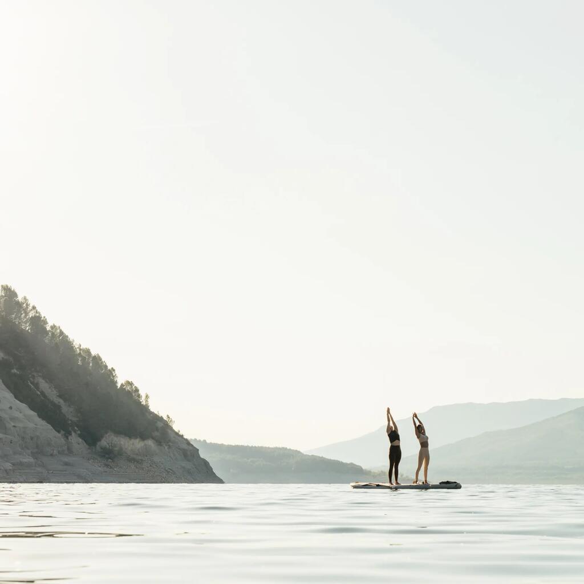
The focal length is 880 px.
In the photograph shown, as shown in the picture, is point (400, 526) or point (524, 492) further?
point (524, 492)

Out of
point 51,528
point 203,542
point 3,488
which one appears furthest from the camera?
point 3,488

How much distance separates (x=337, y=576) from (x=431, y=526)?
7.59 meters

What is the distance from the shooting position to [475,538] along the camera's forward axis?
14016 millimetres

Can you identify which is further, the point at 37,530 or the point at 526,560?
the point at 37,530

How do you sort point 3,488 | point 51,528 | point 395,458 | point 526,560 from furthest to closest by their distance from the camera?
point 3,488 > point 395,458 > point 51,528 > point 526,560

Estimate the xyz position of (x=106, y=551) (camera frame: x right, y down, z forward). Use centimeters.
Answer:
(-245, 344, 1167)

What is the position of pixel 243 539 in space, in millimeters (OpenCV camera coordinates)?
(-772, 3960, 14102)

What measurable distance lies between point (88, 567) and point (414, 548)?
475 cm

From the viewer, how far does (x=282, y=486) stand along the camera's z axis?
65625 millimetres

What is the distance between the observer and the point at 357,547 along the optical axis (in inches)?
493

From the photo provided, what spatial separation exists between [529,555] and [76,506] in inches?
653

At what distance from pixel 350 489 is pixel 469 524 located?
3014cm

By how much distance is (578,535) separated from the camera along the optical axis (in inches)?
587

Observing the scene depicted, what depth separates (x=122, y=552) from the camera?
454 inches

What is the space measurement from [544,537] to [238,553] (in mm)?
5528

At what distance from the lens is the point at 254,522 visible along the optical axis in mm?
18484

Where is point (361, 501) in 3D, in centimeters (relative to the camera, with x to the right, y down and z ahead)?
(223, 669, 2811)

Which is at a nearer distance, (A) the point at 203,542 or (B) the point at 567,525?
(A) the point at 203,542

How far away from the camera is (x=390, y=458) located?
118 feet

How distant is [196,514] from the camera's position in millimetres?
21312

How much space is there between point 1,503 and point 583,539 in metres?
18.4

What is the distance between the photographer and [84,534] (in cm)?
1430
